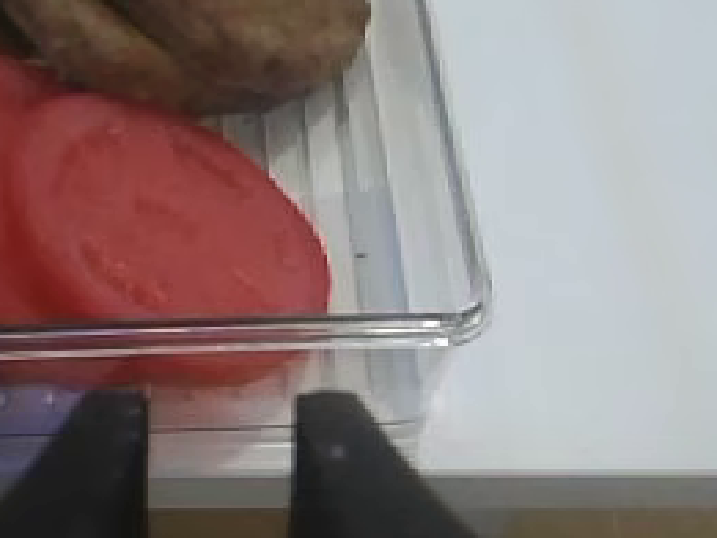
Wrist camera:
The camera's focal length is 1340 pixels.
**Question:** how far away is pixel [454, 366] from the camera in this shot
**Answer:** 325 mm

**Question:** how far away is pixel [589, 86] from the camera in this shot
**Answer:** 383 mm

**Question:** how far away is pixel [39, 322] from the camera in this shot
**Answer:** 279 mm

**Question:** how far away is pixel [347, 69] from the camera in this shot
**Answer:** 367 mm

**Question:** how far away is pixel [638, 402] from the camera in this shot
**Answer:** 325 mm

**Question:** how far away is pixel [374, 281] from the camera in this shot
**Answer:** 333 mm

